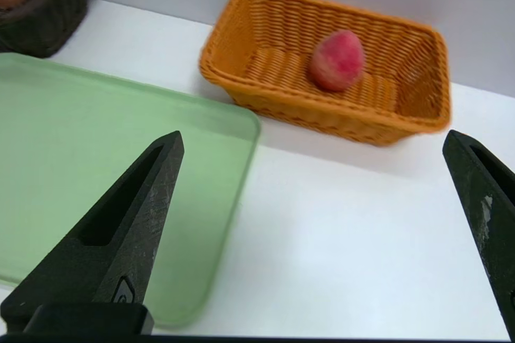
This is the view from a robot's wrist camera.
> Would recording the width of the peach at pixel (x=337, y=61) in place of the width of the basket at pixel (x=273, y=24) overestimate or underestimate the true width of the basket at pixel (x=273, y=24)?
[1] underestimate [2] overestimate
[1] underestimate
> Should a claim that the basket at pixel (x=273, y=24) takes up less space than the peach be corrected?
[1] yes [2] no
[1] yes
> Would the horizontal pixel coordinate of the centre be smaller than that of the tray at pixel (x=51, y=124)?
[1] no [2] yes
[1] no
